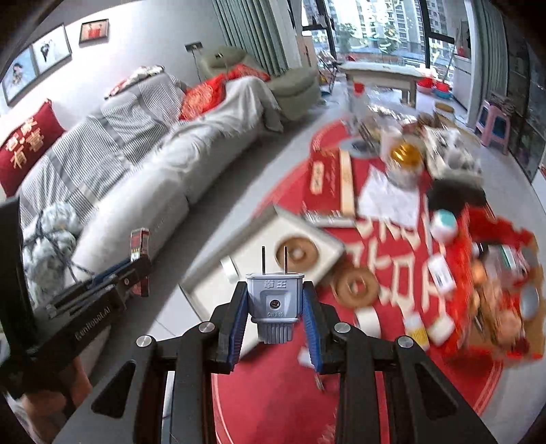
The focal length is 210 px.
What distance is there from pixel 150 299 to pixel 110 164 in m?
0.876

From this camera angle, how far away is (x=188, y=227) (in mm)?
1210

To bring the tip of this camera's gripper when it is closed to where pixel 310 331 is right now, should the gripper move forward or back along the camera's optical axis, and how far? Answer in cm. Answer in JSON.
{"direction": "back", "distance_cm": 4.5}

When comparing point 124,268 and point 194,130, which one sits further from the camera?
point 194,130

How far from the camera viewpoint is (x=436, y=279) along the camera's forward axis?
0.297 m

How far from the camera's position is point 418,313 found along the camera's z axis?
29.1cm

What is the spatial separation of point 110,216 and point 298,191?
0.816 m

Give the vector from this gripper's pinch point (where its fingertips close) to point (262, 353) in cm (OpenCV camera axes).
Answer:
(-2.3, 16.8, 19.0)

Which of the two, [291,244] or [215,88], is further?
[215,88]

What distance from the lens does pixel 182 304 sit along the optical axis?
898mm

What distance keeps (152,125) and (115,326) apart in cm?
134.0

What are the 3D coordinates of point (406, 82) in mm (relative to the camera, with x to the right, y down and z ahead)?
(1101, -1269, 1171)

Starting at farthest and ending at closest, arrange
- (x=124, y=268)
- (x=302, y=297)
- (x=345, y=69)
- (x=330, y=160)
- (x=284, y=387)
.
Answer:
(x=345, y=69)
(x=330, y=160)
(x=284, y=387)
(x=124, y=268)
(x=302, y=297)

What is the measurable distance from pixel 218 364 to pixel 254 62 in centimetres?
267.2

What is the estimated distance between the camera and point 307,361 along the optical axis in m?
0.286

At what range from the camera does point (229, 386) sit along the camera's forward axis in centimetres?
28.8

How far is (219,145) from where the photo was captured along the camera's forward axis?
112.2 cm

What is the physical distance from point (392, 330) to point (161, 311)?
1004mm

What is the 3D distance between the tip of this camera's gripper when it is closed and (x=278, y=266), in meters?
0.292

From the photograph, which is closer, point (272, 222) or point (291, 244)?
point (291, 244)

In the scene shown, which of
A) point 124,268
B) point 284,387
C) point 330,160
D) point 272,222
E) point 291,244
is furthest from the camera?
point 330,160

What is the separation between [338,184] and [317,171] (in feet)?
0.277

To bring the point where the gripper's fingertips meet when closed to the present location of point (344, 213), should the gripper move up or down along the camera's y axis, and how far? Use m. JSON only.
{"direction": "up", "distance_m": 0.081}

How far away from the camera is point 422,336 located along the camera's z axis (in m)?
0.238

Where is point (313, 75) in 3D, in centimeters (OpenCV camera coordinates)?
(39.8, -166.7, 174.7)

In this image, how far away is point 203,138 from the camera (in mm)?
1026

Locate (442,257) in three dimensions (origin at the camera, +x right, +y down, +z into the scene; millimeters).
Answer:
(314, 45, 304)
